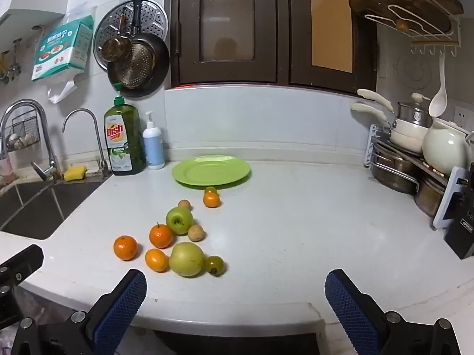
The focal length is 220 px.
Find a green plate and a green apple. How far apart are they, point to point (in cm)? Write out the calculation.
Green plate: pixel (202, 171), depth ≈ 62.9 cm
Green apple: pixel (179, 218), depth ≈ 36.5 cm
Difference in the image plane ≈ 12.4 cm
Depth difference = 62.9 - 36.5 = 26.4 cm
Straight-line distance = sqrt(difference in the image plane^2 + depth difference^2) = sqrt(12.4^2 + 26.4^2) = 29.2 cm
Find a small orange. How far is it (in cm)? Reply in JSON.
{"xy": [126, 247], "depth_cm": 31.1}
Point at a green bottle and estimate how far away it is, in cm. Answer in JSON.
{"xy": [122, 128], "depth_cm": 55.1}
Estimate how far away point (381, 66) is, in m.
0.546
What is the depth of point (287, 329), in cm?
23.6
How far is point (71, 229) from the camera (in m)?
0.387
